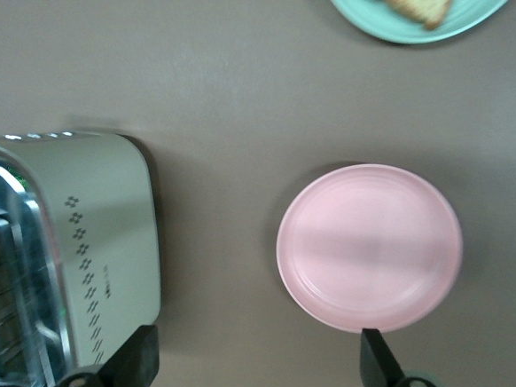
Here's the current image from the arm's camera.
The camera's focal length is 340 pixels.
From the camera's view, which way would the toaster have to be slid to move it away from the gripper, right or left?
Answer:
left
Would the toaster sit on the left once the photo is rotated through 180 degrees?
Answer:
no
